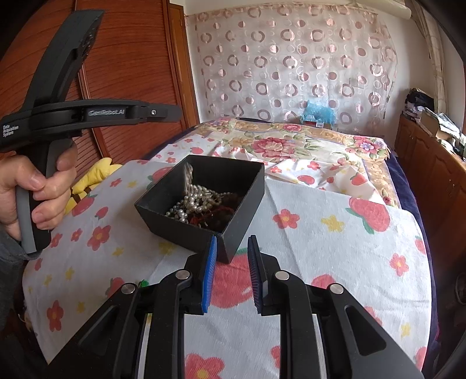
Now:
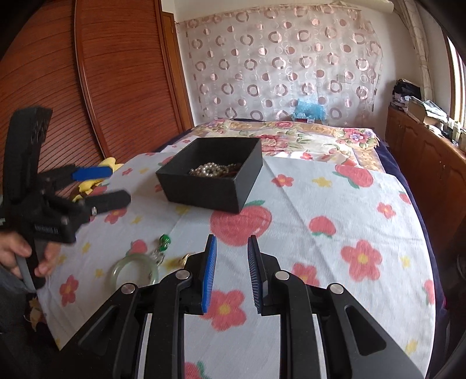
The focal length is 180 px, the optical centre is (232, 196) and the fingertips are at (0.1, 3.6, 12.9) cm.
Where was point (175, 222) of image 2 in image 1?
[157, 263]
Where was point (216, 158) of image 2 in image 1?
[208, 182]
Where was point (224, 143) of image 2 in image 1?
[220, 165]
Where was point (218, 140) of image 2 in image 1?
[213, 161]
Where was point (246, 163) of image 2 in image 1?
[243, 203]
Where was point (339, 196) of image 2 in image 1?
[350, 246]
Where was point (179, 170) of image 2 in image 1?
[164, 196]
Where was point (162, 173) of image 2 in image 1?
[142, 207]
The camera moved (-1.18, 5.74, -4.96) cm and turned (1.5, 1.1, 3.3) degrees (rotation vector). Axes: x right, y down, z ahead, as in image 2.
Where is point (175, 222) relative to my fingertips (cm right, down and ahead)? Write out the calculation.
In image 1: (157, 263)
Lens distortion: too large to triangulate
Depth ≈ 24.4 cm
Right of the camera ≈ -8.0 cm
Down from the camera ≈ 3.6 cm
From the fingertips = (right, down, depth) − fingertips = (-8.0, 3.6, 24.4) − (0.1, 3.6, 12.9) = (-8.1, 0.0, 11.5) cm
Between the fingers? no
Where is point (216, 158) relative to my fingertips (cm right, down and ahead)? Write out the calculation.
In image 1: (208, 182)
Lens distortion: small
With the camera's turn undone = (208, 182) rotated by (-1.5, -1.1, -3.3) degrees = (204, 188)
Parallax in y = 188 − 158 = 30 px
Pixels from centre = 188 − 196 = -8 px
Depth = (focal length × move down − pixels from centre × move ahead) / parallax = (180 × 5.74 − (-8) × (-4.96)) / 30 = (1033.2 − 39.68) / 30 = 993.52 / 30 = 33.1 cm
Right of the camera = (x − centre x) × depth / focal length = (216 − 232) × 33.1 / 180 = -2.9 cm
Down from the camera = (y − centre y) × depth / focal length = (158 − 196) × 33.1 / 180 = -7.0 cm
From the fingertips = (right, down, depth) − fingertips = (-2.9, -7.0, 33.1) − (0.1, 3.6, 12.9) = (-3.0, -10.6, 20.2) cm
Between the fingers? no
